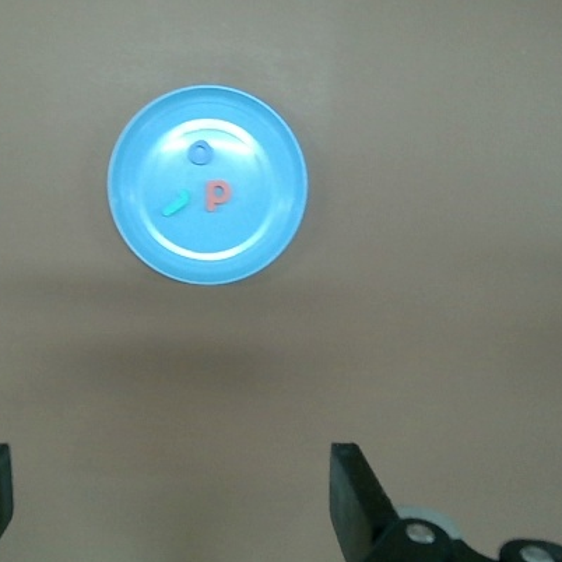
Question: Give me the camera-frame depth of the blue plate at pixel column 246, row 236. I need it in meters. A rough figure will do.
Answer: It's roughly 0.56 m from the lens.

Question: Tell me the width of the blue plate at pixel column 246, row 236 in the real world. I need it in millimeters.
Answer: Looks like 198 mm.

